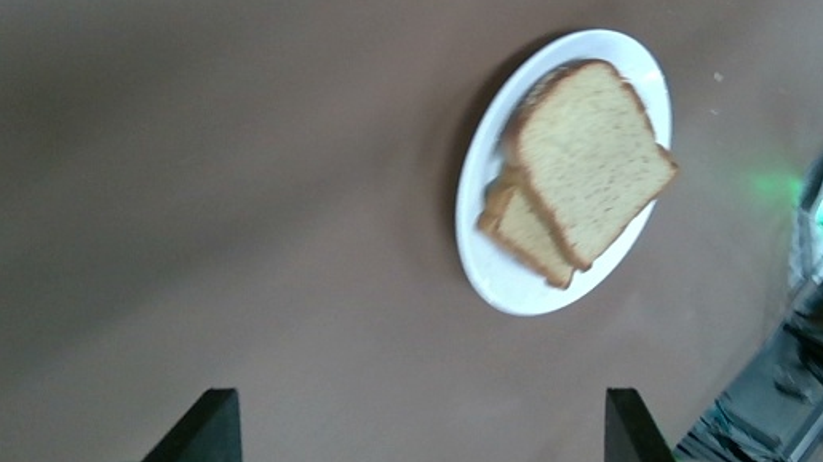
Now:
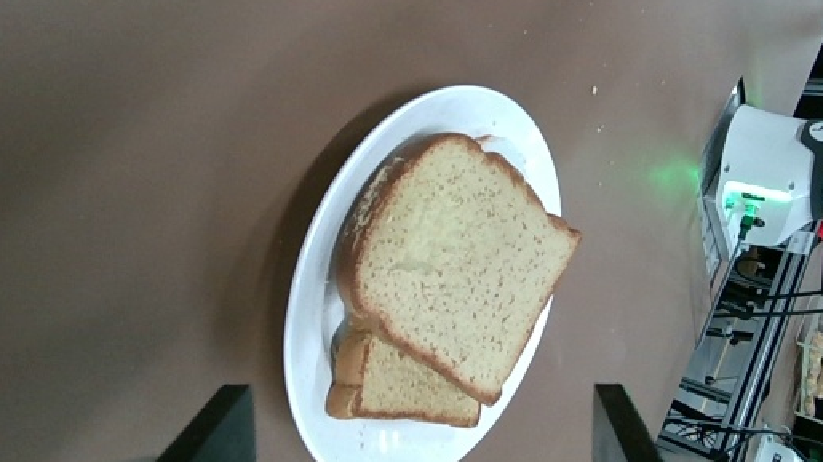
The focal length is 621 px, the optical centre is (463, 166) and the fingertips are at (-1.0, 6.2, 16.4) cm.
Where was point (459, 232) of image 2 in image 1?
[591, 131]
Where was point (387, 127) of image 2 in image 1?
[560, 44]
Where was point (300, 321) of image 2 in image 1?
[474, 159]
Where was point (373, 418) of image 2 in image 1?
[501, 243]
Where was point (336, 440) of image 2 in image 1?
[474, 252]
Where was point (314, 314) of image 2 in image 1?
[482, 158]
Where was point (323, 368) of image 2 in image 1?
[479, 200]
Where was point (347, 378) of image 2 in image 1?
[492, 210]
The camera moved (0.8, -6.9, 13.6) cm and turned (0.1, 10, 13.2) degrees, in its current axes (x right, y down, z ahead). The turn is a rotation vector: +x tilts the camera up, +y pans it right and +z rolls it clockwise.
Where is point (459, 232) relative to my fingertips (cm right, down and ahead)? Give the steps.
Match in image 1: (591, 131)
Lens distortion: small
Without the rotation = (591, 131) rotated by (-0.1, -10, -13.2) degrees = (471, 117)
Shift in y = 117 - 232 = -115 px
Pixels from centre = 117 - 166 = -49 px
Depth = (focal length · move down - pixels from centre · move ahead) / shift = (621 · (-6.9) - (-49) · 13.6) / (-115) = (-4284.9 - (-666.4)) / (-115) = -3618.5 / (-115) = 31.5 cm
Right of the camera = (x - centre x) · depth / focal length = (459 - 463) · 31.5 / 621 = -0.2 cm
Down from the camera = (y - centre y) · depth / focal length = (232 - 166) · 31.5 / 621 = 3.3 cm
From the fingertips = (right, down, depth) - fingertips = (-0.2, 3.3, 31.5) - (-1.0, 6.2, 16.4) = (0.8, -2.9, 15.1) cm
If I closed now, would that point be between the fingertips? no
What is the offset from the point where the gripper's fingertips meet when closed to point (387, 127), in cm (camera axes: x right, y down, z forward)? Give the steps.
Match in image 1: (560, 44)
Lens distortion: small
Without the rotation = (560, 44) rotated by (-0.1, -10, -13.2) degrees = (422, 40)
Shift in y = 40 - 127 = -87 px
Pixels from centre = 40 - 166 = -126 px
Depth = (focal length · move down - pixels from centre · move ahead) / shift = (621 · (-6.9) - (-126) · 13.6) / (-87) = (-4284.9 - (-1713.6)) / (-87) = -2571.3 / (-87) = 29.6 cm
Right of the camera = (x - centre x) · depth / focal length = (387 - 463) · 29.6 / 621 = -3.6 cm
Down from the camera = (y - centre y) · depth / focal length = (127 - 166) · 29.6 / 621 = -1.9 cm
From the fingertips = (right, down, depth) - fingertips = (-3.6, -1.9, 29.6) - (-1.0, 6.2, 16.4) = (-2.6, -8.1, 13.2) cm
If I closed now, would that point be between the fingertips? no
